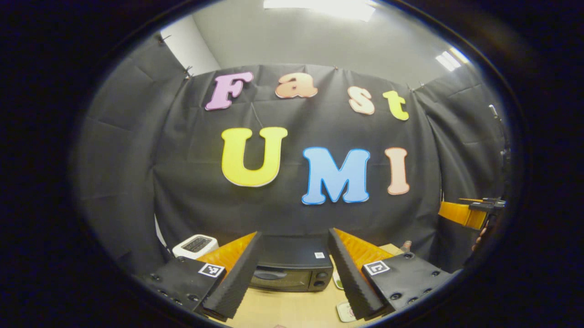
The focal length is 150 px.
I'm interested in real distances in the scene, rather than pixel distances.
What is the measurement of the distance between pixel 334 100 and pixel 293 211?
734mm

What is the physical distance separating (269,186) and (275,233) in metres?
0.281

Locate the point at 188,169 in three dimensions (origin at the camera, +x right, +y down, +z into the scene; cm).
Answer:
(-59.0, 1.8, 67.3)

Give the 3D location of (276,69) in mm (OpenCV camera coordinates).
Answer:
(-112, -746, 776)

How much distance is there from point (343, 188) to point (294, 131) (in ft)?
1.363

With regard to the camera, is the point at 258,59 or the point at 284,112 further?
the point at 258,59

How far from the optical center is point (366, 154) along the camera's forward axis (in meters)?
0.705

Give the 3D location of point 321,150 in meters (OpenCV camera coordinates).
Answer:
(0.142, -0.094, 0.708)

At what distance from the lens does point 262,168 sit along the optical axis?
0.698 meters

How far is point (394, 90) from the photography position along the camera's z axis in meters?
0.775

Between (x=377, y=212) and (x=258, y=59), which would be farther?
(x=258, y=59)

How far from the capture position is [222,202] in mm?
677

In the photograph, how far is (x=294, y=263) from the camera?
1.239ft

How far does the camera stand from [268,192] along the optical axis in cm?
68.9

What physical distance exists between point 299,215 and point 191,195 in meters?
0.610

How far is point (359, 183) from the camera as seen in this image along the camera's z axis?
0.697 metres

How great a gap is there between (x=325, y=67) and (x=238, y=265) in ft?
3.788

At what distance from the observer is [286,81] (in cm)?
76.7

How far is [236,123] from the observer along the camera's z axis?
0.732m

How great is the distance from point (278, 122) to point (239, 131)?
0.217 m

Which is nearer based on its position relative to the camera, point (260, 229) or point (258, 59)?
point (260, 229)
